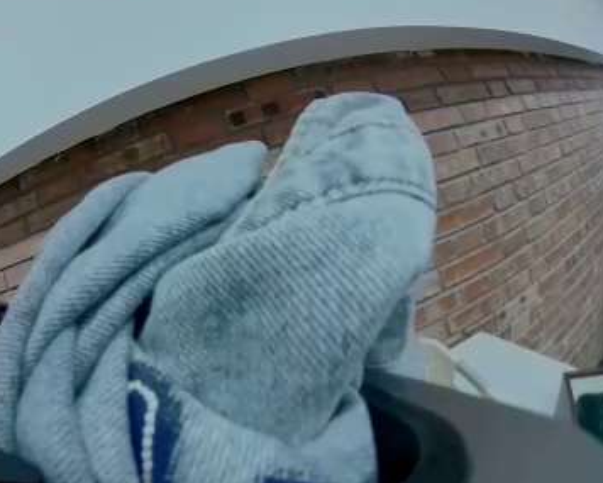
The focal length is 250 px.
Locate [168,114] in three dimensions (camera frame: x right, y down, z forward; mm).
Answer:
(-257, -273, 451)

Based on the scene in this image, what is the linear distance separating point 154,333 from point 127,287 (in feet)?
0.052

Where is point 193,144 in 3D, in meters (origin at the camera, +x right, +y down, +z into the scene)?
(-0.205, -0.200, 0.467)

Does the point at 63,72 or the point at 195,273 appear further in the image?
the point at 63,72

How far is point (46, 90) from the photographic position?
264 mm

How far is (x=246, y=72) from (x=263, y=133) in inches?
4.89

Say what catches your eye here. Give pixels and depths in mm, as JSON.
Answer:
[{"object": "pale denim", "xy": [241, 368], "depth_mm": 62}]

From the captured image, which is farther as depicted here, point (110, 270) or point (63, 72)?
point (63, 72)

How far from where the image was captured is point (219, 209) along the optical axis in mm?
75

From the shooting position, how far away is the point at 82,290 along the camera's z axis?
0.171 feet

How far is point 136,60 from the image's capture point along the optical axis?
314 mm

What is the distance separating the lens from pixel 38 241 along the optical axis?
1.203 ft

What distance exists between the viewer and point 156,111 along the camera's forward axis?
443 mm

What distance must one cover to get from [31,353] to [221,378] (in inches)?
2.19

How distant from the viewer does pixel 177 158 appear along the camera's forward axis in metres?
0.458

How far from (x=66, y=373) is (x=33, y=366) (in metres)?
0.012

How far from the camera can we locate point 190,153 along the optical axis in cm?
46.5

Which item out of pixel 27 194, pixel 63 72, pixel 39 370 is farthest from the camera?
pixel 27 194
